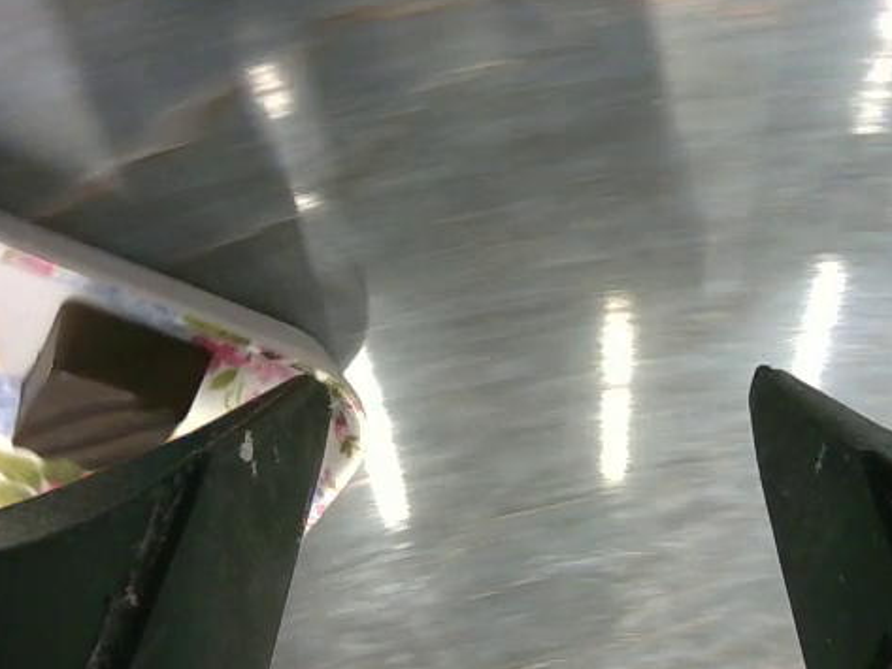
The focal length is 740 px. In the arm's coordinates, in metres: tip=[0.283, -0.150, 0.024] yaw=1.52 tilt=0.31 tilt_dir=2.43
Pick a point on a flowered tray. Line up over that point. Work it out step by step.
Flowered tray: at (4, 277)
Where the gripper would land: (526, 344)
Offset right in the image ≈ -0.090 m
Offset up in the image ≈ 0.031 m
Image right, in the arm's axes = (cos(yaw), sin(yaw)) = (cos(1.52), sin(1.52)) = (0.051, 0.999)
Image up, in the arm's axes = (-sin(yaw), cos(yaw)) = (-0.999, 0.051)
Move = offset right · image right + offset up · image up = -0.090 · (0.051, 0.999) + 0.031 · (-0.999, 0.051) = (-0.036, -0.088) m
Goal = tip + move = (0.283, -0.150) + (-0.036, -0.088) = (0.247, -0.238) m
Length of the move = √((-0.036)² + (-0.088)²) = 0.095 m
Lined up before the move (within 0.02 m)? 0.095 ≥ 0.02, so no
